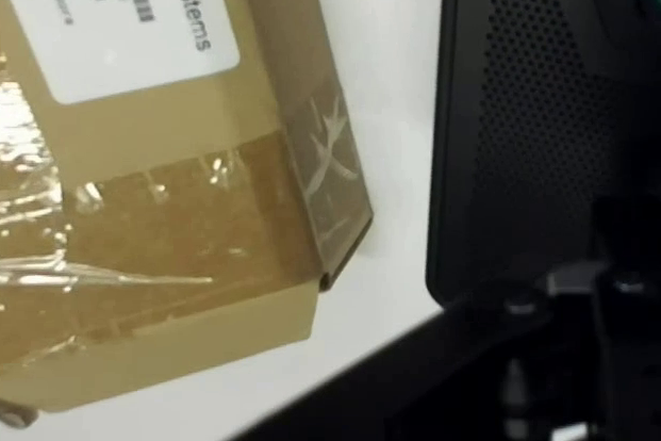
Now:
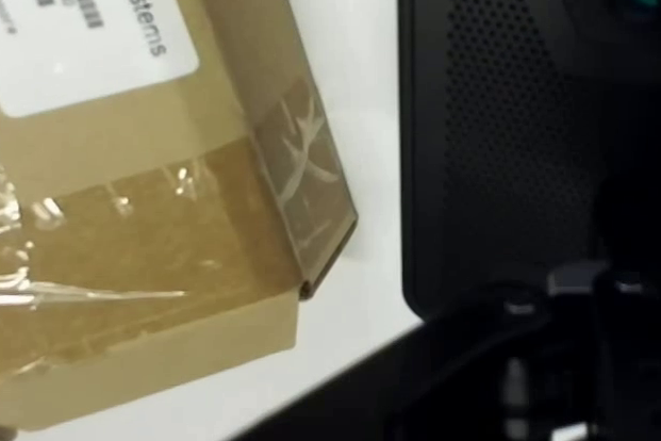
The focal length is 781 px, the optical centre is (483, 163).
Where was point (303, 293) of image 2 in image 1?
[323, 284]
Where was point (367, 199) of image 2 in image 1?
[384, 198]
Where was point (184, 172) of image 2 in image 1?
[219, 162]
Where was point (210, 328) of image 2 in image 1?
[232, 315]
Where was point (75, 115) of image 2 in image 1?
[121, 104]
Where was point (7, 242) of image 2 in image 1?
[48, 224]
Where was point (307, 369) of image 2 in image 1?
[312, 365]
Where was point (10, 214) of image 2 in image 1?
[52, 197]
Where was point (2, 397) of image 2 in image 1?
[31, 376]
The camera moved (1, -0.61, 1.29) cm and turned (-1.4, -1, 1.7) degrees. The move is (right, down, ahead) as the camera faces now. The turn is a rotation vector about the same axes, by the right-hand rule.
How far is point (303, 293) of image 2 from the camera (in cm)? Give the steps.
Same point in image 1: (323, 284)
Lens distortion: small
With the camera's turn undone = (323, 284) rotated by (1.4, 1, -1.7) degrees = (341, 269)
Parallax in x = 341 - 303 = 38 px
Pixels from centre = 341 - 483 = -142 px
Depth = (focal length × move right - pixels from centre × move ahead) / parallax = (781 × 1 - (-142) × 1.29) / 38 = (781 - (-183.18)) / 38 = 964.18 / 38 = 25.4 cm
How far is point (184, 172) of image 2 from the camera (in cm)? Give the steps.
Same point in image 1: (219, 162)
Lens distortion: small
With the camera's turn undone = (219, 162) rotated by (1.4, 1, -1.7) degrees = (234, 151)
Parallax in x = 234 - 184 = 50 px
Pixels from centre = 234 - 483 = -249 px
Depth = (focal length × move right - pixels from centre × move ahead) / parallax = (781 × 1 - (-249) × 1.29) / 50 = (781 - (-321.21)) / 50 = 1102.21 / 50 = 22.0 cm
